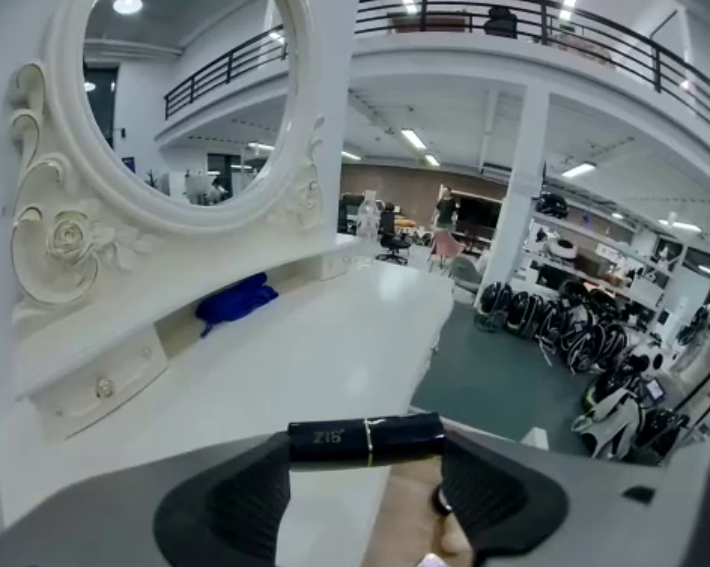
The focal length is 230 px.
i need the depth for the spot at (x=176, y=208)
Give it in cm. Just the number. 31.0
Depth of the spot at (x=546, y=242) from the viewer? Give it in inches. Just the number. 81.0
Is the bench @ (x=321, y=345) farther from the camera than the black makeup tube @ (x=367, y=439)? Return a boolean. True
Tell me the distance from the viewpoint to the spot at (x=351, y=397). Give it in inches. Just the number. 9.5
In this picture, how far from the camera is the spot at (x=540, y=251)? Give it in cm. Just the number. 210.2
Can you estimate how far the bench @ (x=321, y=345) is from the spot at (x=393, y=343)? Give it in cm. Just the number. 11.5
